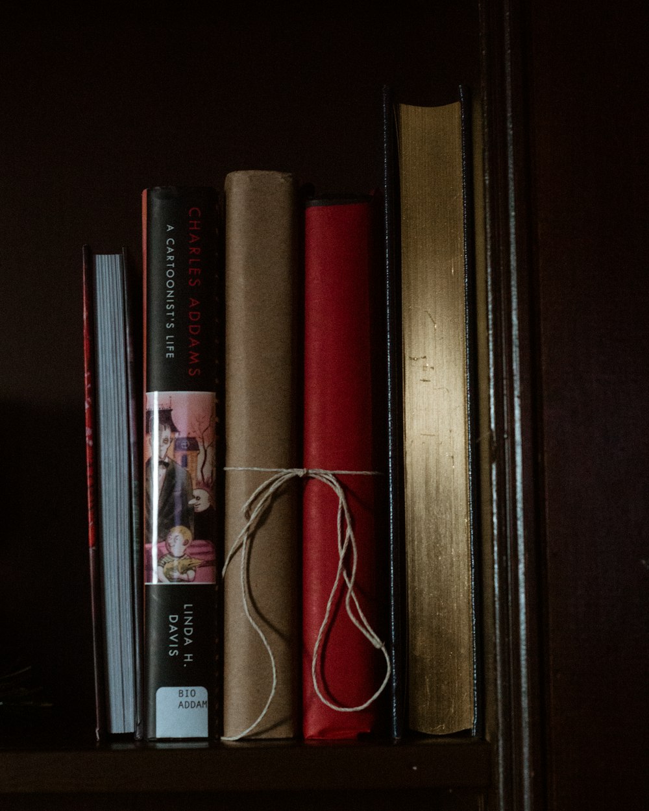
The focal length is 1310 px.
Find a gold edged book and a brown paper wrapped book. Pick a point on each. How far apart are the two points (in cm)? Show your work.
Gold edged book: at (439, 417), depth: about 56.9 cm
Brown paper wrapped book: at (263, 451), depth: about 57.2 cm
Offset across the image: about 7.8 cm
Depth offset = 57.2 - 56.9 = 0.3 cm
Total distance = sqrt(offset across the image^2 + depth offset^2) = sqrt(7.8^2 + 0.3^2) = 7.8 cm
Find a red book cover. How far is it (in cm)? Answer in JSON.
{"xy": [339, 453], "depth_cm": 57.5}
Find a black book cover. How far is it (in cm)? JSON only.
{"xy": [392, 412], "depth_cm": 57.0}
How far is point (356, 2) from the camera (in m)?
0.748
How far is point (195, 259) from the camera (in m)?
0.580
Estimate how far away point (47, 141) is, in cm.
73.5
